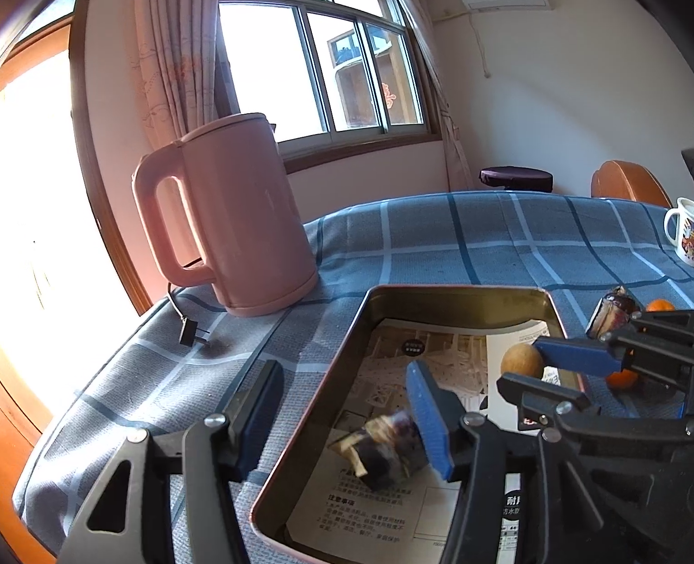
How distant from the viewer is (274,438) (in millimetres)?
161

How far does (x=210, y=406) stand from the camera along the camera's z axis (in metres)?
0.18

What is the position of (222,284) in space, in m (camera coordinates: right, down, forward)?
(-0.147, 0.002, 0.306)

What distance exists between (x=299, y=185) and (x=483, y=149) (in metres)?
1.91

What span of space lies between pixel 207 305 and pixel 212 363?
0.13 metres

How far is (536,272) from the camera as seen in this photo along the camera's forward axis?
273mm

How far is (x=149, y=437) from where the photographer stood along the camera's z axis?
59 mm

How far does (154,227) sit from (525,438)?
1.082 feet

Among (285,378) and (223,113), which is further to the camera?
(223,113)

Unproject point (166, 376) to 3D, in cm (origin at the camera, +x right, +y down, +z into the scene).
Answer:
(-19.0, 9.7, 23.4)

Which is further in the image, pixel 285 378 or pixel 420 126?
pixel 420 126

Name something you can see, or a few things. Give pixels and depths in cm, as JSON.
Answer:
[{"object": "printed paper", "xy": [379, 521], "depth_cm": 10.4}]

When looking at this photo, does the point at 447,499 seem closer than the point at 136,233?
Yes

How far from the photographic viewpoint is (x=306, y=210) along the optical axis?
1238 mm

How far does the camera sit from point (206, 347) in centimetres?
27.8

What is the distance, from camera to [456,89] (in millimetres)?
1935

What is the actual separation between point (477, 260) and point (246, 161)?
0.30 m

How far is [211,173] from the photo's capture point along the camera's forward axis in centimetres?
24.8
